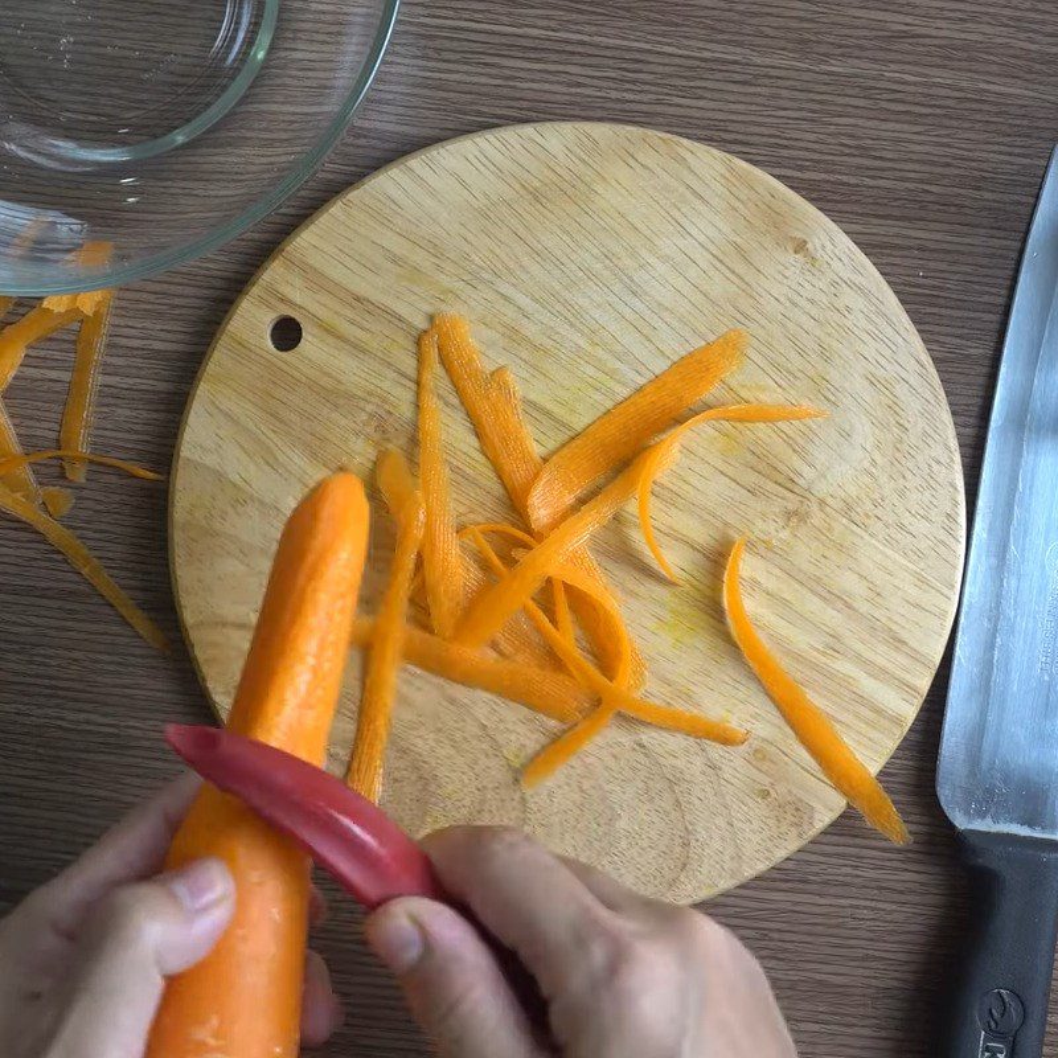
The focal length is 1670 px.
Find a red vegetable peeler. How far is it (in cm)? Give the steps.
Location: (314, 813)
Opposite edges: (171, 724), (446, 901)
Apparent size = √((446 - 171)² + (901 - 724)²) = 327 px
True size ≈ 9.0 cm
Depth = focal length × true size / apparent size = 1670 × 9.0 / 327 = 46.0 cm
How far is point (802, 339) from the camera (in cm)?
58.4
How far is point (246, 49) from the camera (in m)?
0.61
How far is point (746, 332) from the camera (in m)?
0.58
